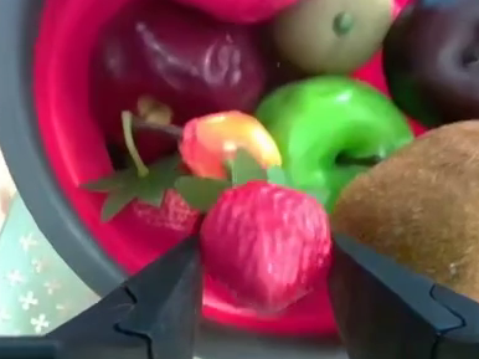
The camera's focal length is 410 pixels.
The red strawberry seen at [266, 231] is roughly 3.2cm across.
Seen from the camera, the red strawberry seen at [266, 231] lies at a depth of 9.3cm.
